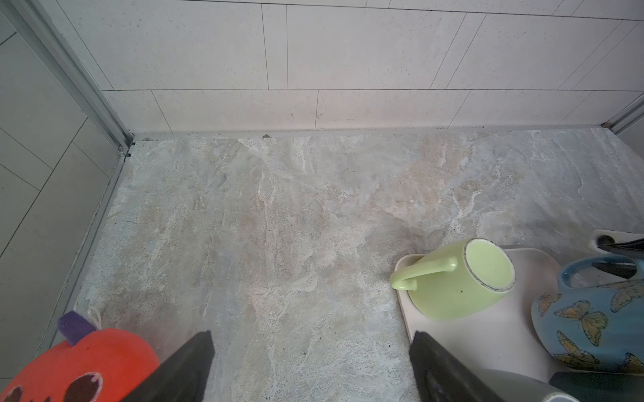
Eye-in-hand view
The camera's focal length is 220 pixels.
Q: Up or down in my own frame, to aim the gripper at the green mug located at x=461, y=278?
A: down
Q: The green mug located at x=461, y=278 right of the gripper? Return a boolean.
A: true
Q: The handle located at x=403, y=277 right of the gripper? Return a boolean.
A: true
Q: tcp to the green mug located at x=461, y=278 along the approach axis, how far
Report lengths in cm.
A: 12.2
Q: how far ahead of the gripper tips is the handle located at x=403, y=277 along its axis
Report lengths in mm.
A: 153
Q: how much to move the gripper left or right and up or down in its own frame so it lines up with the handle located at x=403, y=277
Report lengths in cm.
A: 11.8 right, 10.3 down
